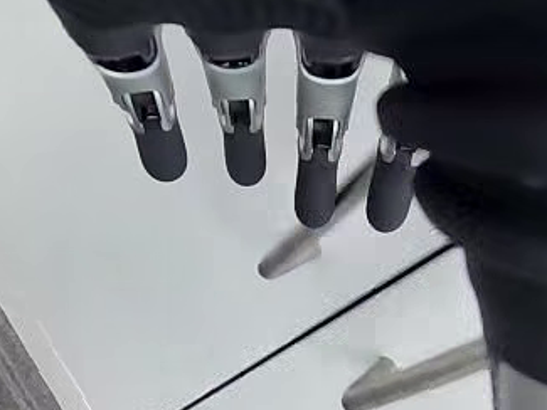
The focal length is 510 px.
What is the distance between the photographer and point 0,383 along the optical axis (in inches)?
25.28

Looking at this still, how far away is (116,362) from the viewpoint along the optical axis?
0.428 m

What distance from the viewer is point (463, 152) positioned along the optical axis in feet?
0.200

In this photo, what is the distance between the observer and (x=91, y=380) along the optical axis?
501mm

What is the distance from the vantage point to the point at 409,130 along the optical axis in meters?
0.066

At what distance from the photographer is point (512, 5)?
5.0 cm

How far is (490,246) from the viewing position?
6.3 cm

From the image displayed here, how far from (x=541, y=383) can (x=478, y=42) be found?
0.046 m

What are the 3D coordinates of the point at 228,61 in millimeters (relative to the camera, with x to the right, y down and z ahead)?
(-12, -40, 148)

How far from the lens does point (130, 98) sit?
13.7 cm

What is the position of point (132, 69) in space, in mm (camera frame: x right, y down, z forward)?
(-33, -32, 128)

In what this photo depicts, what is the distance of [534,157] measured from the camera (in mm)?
54

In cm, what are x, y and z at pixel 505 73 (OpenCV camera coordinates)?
(2.6, -1.5, 5.4)
